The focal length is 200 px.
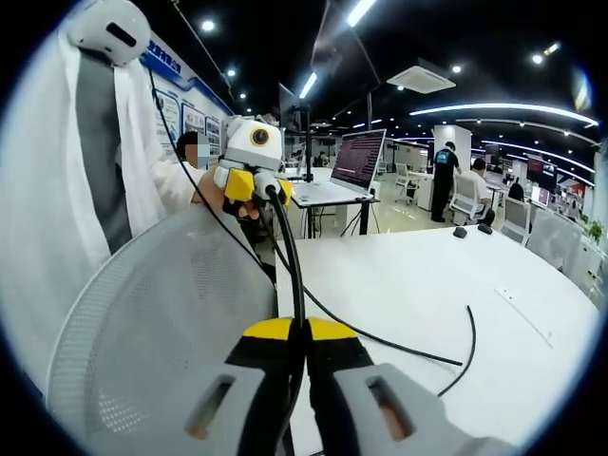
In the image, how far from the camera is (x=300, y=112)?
1633 millimetres

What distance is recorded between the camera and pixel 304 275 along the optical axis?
0.495 metres

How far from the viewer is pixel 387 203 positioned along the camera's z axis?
14.026 feet

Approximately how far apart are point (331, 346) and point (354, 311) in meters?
0.325

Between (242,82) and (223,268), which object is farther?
(242,82)

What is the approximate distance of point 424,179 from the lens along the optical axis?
368.8 cm

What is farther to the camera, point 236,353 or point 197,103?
point 197,103

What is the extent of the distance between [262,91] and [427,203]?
4530 millimetres

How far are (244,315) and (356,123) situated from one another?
536.5 cm

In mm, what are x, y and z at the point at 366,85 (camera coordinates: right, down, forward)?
(192, -442, 475)

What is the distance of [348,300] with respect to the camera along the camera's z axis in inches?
15.87

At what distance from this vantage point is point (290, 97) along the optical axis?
1.430m

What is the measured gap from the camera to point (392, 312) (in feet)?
1.173

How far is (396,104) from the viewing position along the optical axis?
4.126 meters

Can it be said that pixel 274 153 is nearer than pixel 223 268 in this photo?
Yes

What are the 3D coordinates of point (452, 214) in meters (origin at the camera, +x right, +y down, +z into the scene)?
(2.897, -0.285, 3.096)

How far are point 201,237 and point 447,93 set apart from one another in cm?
500.4

